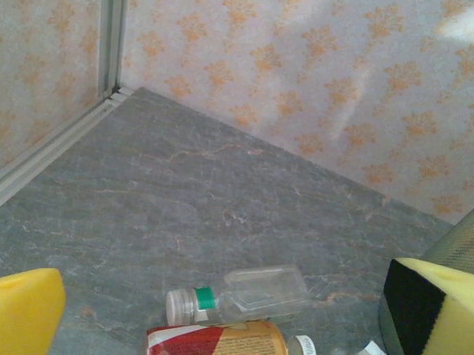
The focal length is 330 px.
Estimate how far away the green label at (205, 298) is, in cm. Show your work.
Real size ≈ 2.3 cm
Edge pixels: (203, 286), (207, 308)
Apparent size = √((207 − 203)² + (308 − 286)²) = 22 px
Depth = focal length × real size / apparent size = 330 × 2.3 / 22 = 34.5 cm
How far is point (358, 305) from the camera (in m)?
0.46
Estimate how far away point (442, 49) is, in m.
0.48
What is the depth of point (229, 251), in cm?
46.3
